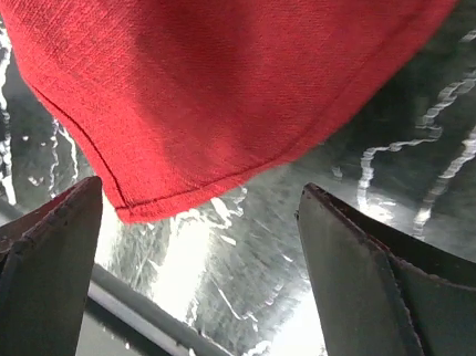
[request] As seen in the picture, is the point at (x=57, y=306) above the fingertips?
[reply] No.
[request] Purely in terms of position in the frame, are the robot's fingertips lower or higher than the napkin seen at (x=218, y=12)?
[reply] Lower.
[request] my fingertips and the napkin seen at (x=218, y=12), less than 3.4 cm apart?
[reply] No.
